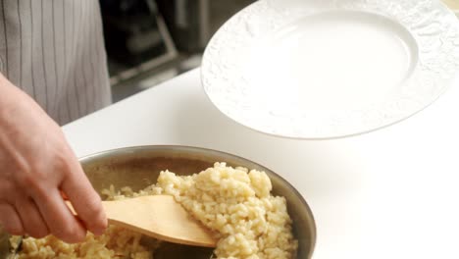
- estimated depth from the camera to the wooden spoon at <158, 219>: 1.006 metres
